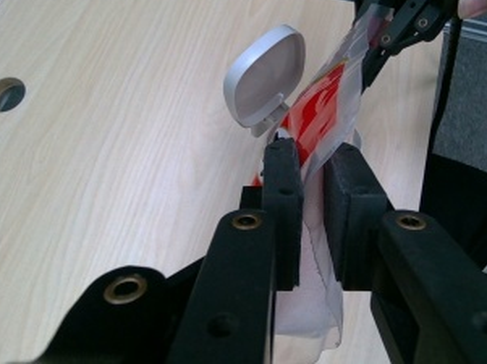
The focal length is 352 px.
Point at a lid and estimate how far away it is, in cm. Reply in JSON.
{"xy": [264, 75], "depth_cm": 25.6}
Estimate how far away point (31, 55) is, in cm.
45.2
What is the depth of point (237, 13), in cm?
47.0
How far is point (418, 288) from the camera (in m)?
0.060
